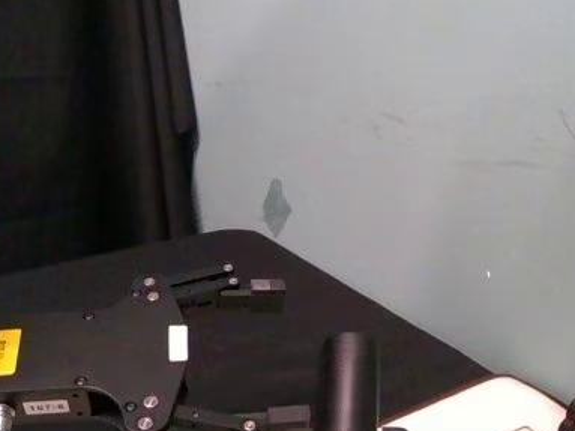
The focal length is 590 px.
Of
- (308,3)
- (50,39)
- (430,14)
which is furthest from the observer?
(50,39)

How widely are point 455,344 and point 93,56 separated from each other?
644 mm

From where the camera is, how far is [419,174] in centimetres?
51.9

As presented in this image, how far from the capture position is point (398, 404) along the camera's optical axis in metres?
0.423

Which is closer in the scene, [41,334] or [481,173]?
[41,334]

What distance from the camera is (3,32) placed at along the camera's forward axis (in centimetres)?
78.9

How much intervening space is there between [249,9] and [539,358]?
0.502m

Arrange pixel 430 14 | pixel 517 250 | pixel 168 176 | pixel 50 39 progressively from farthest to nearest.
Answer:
pixel 168 176 → pixel 50 39 → pixel 430 14 → pixel 517 250

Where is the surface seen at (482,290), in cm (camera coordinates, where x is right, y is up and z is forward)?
(16.0, -6.2, 47.4)

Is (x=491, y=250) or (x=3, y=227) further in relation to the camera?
(x=3, y=227)

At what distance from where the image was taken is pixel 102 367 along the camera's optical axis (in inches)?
9.96

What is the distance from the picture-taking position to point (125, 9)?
2.718 feet

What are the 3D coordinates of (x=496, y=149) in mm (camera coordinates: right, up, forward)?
(158, 50, 443)

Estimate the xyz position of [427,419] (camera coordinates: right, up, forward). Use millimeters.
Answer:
(99, -145, 406)

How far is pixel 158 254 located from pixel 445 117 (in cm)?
38.6

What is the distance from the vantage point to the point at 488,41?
433mm

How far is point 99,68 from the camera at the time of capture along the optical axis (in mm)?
870

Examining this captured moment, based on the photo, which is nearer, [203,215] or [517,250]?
[517,250]

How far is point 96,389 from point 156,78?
2.248 ft

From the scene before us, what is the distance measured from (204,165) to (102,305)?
363mm

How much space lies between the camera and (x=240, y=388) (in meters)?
0.454

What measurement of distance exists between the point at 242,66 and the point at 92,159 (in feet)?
0.949

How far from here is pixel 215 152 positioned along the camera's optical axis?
872mm
